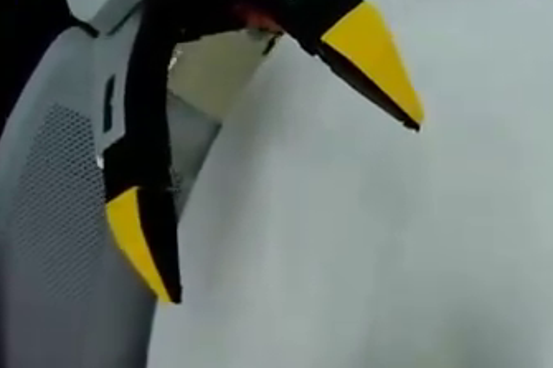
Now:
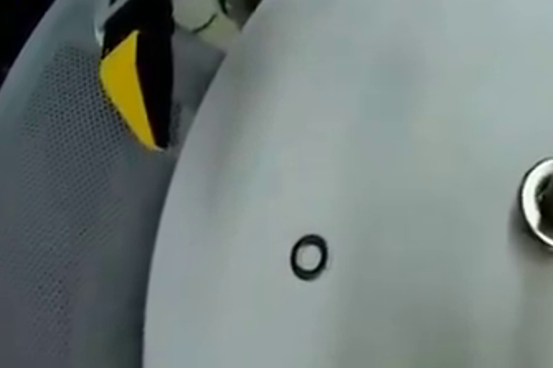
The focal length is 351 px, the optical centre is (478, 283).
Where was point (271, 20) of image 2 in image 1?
[267, 97]
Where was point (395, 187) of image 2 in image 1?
[354, 359]
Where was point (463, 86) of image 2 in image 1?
[431, 258]
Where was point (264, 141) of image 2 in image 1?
[247, 267]
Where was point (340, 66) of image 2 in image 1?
[320, 198]
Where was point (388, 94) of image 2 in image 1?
[359, 252]
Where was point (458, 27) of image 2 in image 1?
[443, 169]
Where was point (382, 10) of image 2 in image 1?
[372, 123]
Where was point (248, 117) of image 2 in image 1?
[233, 230]
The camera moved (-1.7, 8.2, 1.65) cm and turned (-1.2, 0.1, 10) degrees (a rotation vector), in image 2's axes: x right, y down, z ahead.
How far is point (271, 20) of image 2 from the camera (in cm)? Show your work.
In image 1: (267, 97)
Lens distortion: too large to triangulate
Depth ≈ 16.0 cm
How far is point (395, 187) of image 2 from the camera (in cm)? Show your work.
In image 1: (354, 359)
Lens distortion: too large to triangulate
Depth ≈ 13.9 cm
